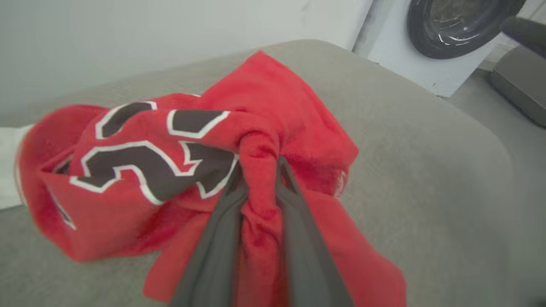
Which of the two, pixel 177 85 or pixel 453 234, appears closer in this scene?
pixel 453 234

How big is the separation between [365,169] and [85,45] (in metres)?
0.488

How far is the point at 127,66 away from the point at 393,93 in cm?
51.9

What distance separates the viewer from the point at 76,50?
1.136ft

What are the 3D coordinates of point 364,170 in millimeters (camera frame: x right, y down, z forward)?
(104, 26, 235)

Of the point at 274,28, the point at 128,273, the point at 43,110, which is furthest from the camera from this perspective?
the point at 274,28

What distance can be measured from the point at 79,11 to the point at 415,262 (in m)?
0.558

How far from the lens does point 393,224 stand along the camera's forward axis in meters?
0.199

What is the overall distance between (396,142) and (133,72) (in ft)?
1.642

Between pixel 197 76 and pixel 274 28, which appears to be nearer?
pixel 197 76

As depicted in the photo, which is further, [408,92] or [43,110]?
[408,92]

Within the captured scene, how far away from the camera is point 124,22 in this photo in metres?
0.366

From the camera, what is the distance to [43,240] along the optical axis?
0.139 metres

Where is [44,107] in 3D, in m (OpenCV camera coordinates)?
(-0.275, -0.049, 0.241)

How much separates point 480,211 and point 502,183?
0.085 metres

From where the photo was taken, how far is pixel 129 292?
12.9 cm

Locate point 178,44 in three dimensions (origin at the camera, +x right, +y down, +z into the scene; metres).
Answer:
(-0.203, -0.225, 0.452)

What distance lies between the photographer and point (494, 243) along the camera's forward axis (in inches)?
8.48

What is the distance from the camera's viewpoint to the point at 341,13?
2.484 ft

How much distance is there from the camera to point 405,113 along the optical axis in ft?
1.116

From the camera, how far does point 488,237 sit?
21.8 cm

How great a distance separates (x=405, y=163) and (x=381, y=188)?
66mm

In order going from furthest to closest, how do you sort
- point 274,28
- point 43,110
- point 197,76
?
1. point 274,28
2. point 197,76
3. point 43,110
